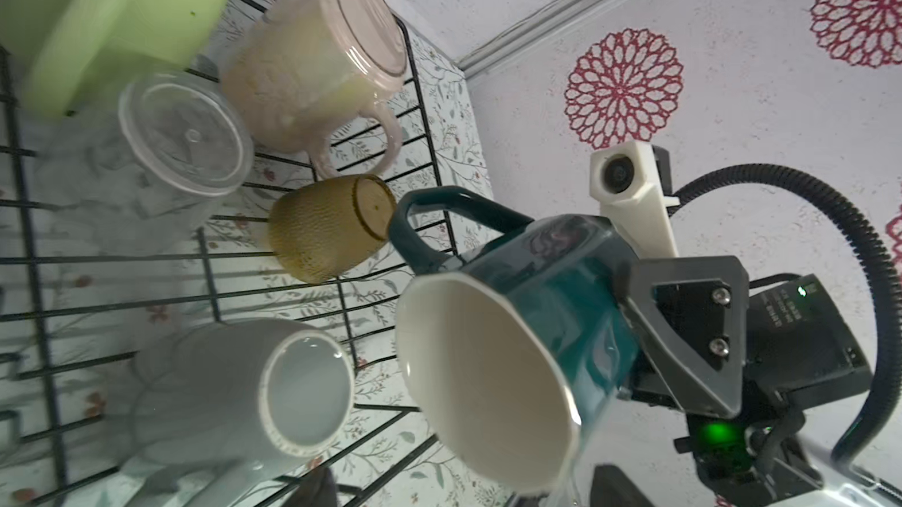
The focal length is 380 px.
(1) I need the length of the amber tumbler. Use a full sentence.
Solution: The estimate for the length of the amber tumbler is 10.0 centimetres.
(2) Which is nearer in depth, the amber tumbler or the yellow-green mug? Use a full sentence.
Solution: In the depth comparison of the amber tumbler and the yellow-green mug, the closer one is the yellow-green mug.
